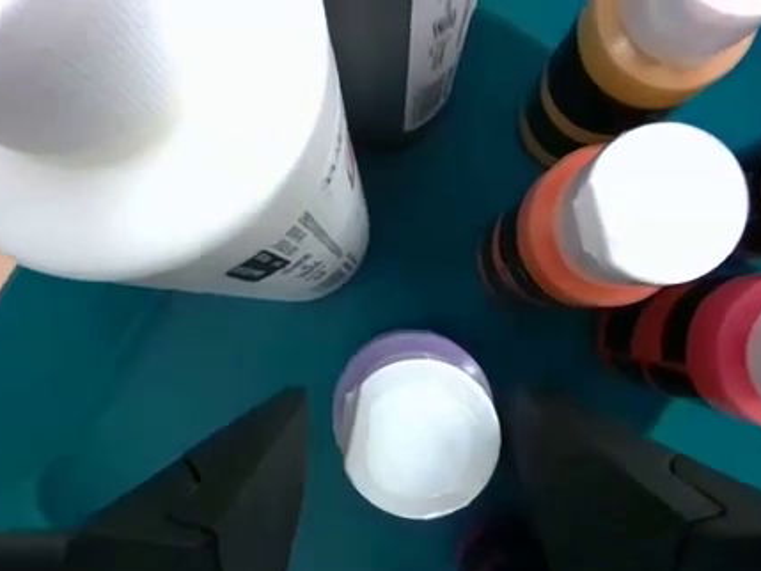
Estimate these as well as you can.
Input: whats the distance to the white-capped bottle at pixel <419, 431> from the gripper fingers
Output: 14 mm
